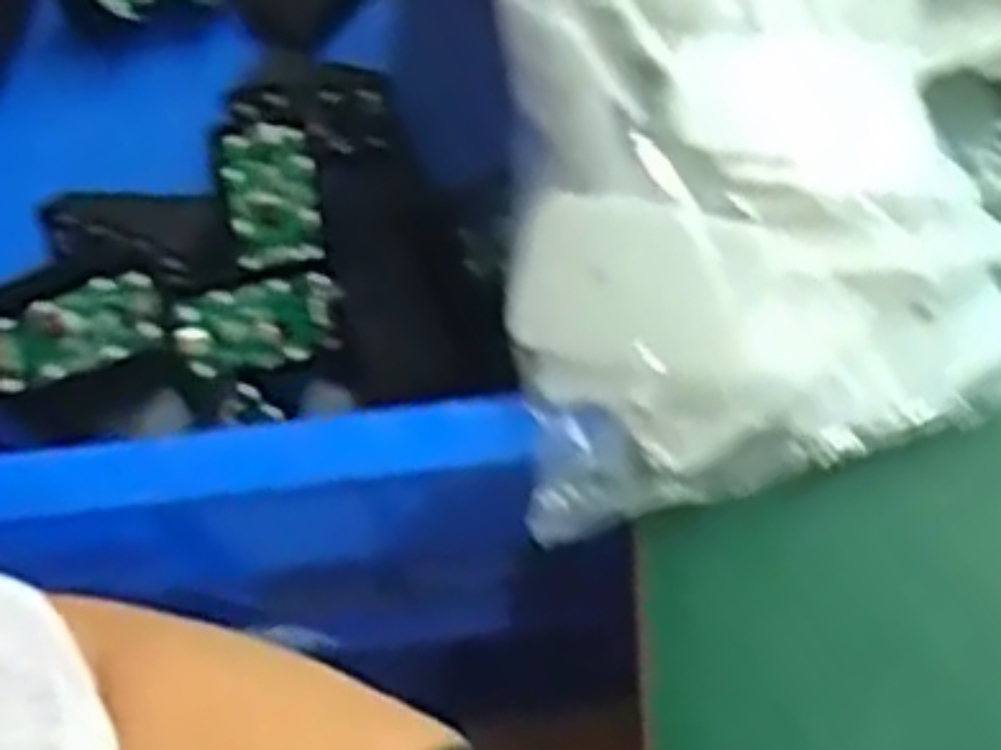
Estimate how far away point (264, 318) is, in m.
0.557
